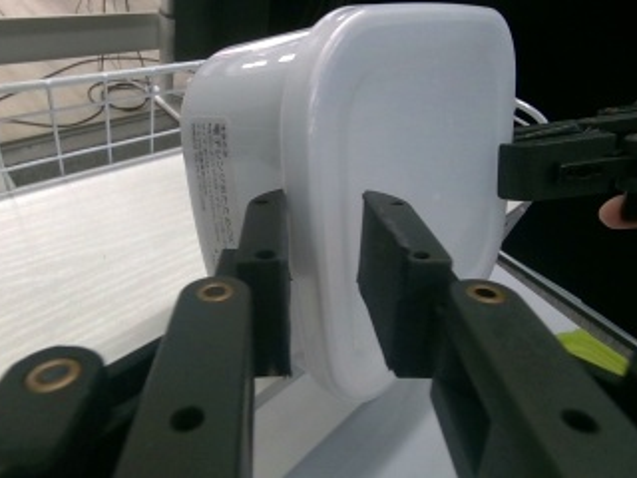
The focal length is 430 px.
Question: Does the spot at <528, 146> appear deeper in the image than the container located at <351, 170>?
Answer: Yes.

